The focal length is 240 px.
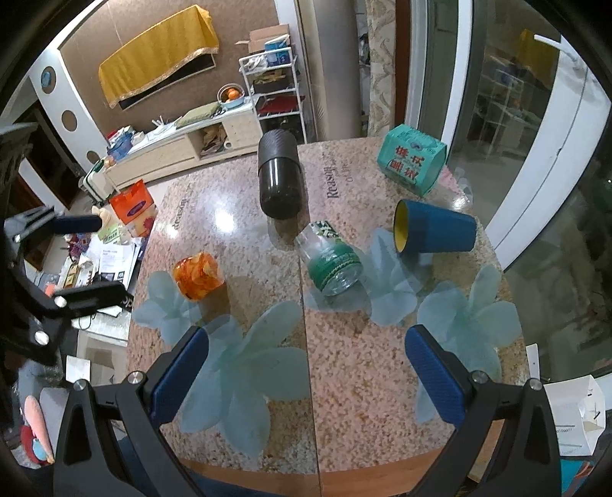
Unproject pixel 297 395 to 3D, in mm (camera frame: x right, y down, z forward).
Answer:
(-13, 165, 252)

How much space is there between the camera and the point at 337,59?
102.8 centimetres

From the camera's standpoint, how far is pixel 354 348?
272 millimetres

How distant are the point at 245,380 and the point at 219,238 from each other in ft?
0.78

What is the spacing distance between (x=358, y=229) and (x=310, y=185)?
0.429 feet

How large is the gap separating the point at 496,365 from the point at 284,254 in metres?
0.36

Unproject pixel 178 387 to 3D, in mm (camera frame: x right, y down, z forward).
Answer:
(-52, 51, 74)

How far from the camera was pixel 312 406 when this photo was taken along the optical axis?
24.3 cm

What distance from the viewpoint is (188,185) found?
19.06 inches

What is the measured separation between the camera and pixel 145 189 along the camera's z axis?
0.74 metres

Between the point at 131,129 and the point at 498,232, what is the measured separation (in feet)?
9.04

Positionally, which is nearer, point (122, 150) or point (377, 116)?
point (377, 116)

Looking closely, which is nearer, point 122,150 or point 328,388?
point 328,388

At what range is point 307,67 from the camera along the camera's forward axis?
1133mm

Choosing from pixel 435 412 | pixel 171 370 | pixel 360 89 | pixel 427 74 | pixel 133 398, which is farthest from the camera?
pixel 360 89

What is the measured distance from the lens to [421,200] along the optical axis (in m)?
0.37

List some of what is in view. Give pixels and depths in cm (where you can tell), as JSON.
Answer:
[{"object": "speckled granite tabletop", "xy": [359, 382], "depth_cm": 25.0}, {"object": "black ribbed cylinder", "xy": [279, 179], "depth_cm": 34.4}, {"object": "orange-filled clear jar", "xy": [198, 275]}, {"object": "green label", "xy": [331, 260], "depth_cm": 26.4}, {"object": "teal printed tissue pack", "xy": [411, 161], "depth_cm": 31.6}]

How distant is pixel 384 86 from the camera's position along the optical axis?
106.2 cm
